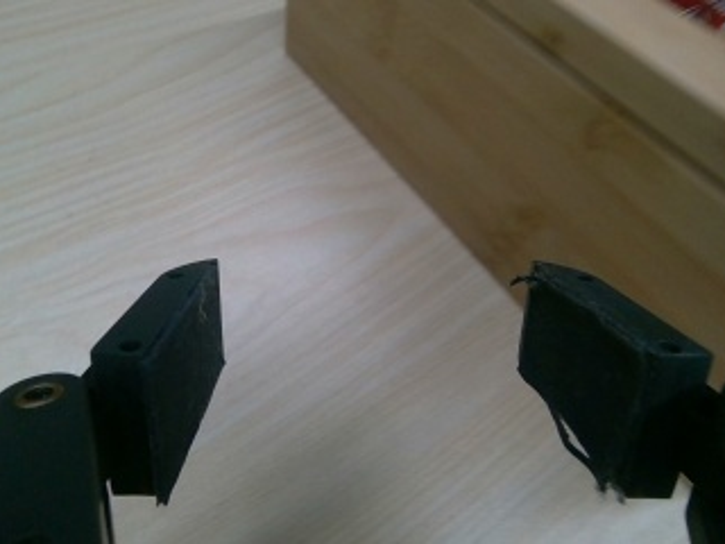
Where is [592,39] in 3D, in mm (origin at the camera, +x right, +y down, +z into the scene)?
(51, -52, 112)

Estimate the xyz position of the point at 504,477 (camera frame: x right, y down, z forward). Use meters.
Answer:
(0.040, 0.058, 0.141)

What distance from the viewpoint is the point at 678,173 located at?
110mm

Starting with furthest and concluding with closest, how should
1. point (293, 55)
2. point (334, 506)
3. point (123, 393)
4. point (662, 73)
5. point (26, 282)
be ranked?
point (293, 55) > point (26, 282) > point (334, 506) > point (662, 73) > point (123, 393)

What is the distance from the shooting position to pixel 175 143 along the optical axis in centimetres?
19.1

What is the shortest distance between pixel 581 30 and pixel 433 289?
8.7cm

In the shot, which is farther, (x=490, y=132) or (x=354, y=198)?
(x=354, y=198)

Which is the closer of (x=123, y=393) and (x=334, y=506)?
(x=123, y=393)

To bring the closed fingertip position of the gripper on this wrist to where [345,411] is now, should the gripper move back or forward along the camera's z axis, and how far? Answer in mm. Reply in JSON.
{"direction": "forward", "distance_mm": 31}

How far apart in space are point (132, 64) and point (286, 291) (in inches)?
5.31

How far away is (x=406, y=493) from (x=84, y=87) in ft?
0.661

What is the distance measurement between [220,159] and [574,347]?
0.493 feet

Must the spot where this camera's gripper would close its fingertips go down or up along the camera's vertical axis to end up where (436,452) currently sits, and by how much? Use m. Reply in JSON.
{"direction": "down", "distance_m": 0.044}

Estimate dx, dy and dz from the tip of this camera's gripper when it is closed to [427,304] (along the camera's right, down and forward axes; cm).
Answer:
(1.9, 0.4, 5.4)

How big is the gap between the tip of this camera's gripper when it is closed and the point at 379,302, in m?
0.052

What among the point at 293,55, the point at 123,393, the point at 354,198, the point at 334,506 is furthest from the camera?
the point at 293,55

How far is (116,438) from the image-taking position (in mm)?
67

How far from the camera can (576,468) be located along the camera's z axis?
14.6cm

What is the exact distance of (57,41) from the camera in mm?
214

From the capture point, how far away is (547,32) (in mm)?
120

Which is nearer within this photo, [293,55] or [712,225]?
[712,225]

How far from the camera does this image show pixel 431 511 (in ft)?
0.438

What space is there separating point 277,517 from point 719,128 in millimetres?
133

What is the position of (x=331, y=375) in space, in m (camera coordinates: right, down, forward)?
(-0.010, 0.031, 0.150)

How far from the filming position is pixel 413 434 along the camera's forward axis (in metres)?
0.144

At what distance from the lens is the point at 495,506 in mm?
137

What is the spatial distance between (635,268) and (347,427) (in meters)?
0.088
